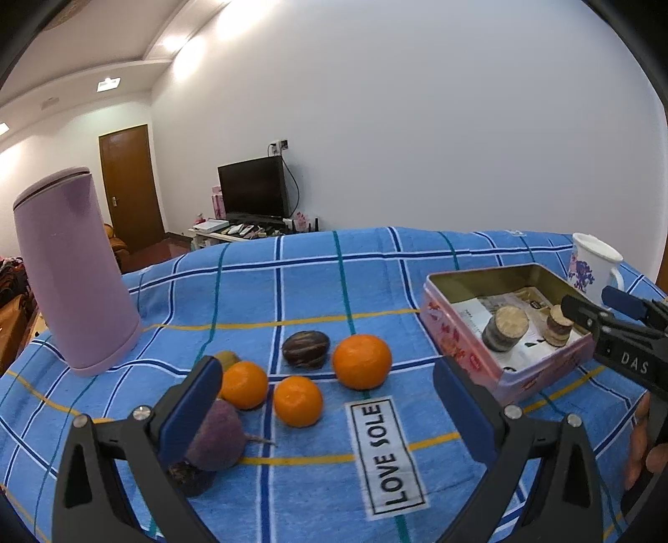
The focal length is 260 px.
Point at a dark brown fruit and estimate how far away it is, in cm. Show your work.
Location: (304, 349)
Opposite edges: (282, 350), (328, 350)
Span in the image = 328 − 282 = 46 px
Real span ≈ 3.9 cm
Depth = focal length × real span / span in the image = 260 × 3.9 / 46 = 22.0 cm
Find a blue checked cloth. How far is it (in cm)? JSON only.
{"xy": [337, 283], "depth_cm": 30.3}
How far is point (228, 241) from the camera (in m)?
1.763
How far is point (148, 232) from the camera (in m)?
3.408
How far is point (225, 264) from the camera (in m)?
0.314
